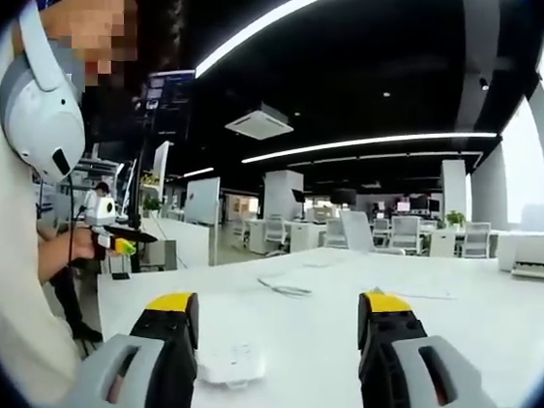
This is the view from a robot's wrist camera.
Question: farther from camera: the surface at (213,198) than the surface at (239,130)? Format: JSON
Answer: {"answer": false}

Question: Please compare the surface at (228,212) and the surface at (273,113) and say which is nearer to the camera. Format: JSON
Answer: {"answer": "surface at (273,113)"}

Question: In terms of depth, which comes first from the camera: the surface at (270,353) or the surface at (363,273)? Format: JSON
Answer: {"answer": "surface at (270,353)"}

Question: Say the depth of the surface at (393,112). In feet, please. Format: JSON
Answer: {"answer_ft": 9.6}

Question: How far is it from the surface at (270,353) over to the surface at (239,130) (feet)? Format: JSON
Answer: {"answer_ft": 12.6}

